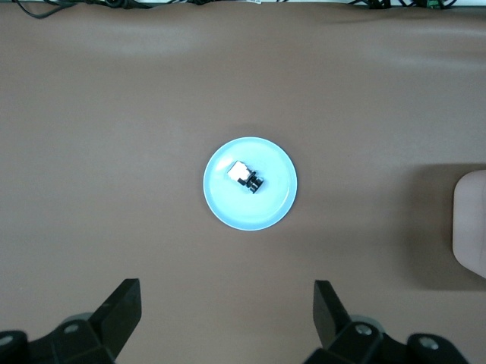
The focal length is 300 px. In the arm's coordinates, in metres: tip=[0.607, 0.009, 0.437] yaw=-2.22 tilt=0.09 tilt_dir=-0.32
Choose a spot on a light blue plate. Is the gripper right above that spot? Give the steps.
Light blue plate: pixel (244, 210)
Spot straight below the gripper: (247, 215)
Error right in the picture ≈ -0.006 m
Error up in the picture ≈ 0.010 m
Picture right, in the arm's axes = (cos(yaw), sin(yaw)) = (cos(-2.22), sin(-2.22)) = (-0.605, -0.797)
Picture up, in the arm's axes = (-sin(yaw), cos(yaw)) = (0.797, -0.605)
Move = error right × picture right + error up × picture up = -0.006 × (-0.605, -0.797) + 0.010 × (0.797, -0.605) = (0.012, -0.001) m
Target = tip + move = (0.607, 0.009) + (0.012, -0.001) = (0.619, 0.008) m
Distance to move = √(0.012² + (-0.001)²) = 0.012 m
Lined up (within 0.02 m)? 0.012 < 0.02, so yes
